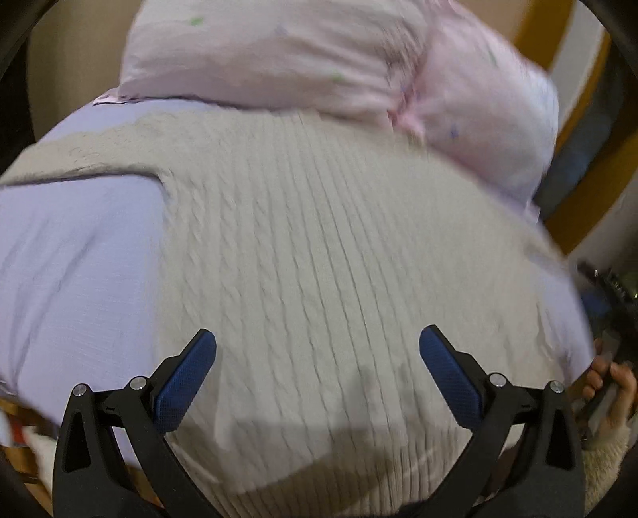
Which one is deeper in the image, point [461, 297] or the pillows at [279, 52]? The pillows at [279, 52].
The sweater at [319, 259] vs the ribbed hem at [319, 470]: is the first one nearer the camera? Nope.
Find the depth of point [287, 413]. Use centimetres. 11.7 centimetres.
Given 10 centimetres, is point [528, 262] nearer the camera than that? Nope.
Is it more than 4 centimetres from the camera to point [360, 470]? Yep.
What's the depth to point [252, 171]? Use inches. 8.9 inches.
